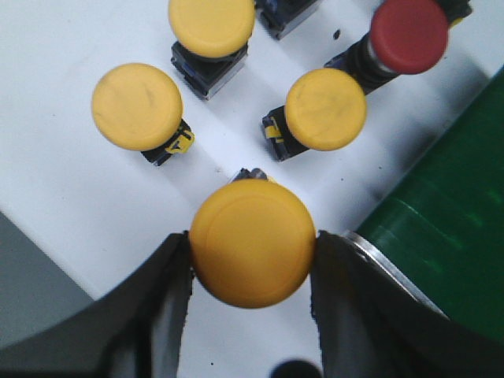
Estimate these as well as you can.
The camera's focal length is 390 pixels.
After rotating this photo by 360 degrees, is the yellow button at pixel (253, 231) to the left or right of the red button at pixel (408, 33)?
Left.
Compared with the red button at pixel (408, 33), which side edge of the frame is the yellow button at pixel (253, 231) closer to, right or left?
Left.
Suppose both were swapped for identical balls at the same spots. Which ball would appear tinier, the yellow button at pixel (253, 231) or the red button at pixel (408, 33)?
The red button.
Relative to the yellow button at pixel (253, 231), does the red button at pixel (408, 33) belong to the background or the foreground of the shot?
The background.
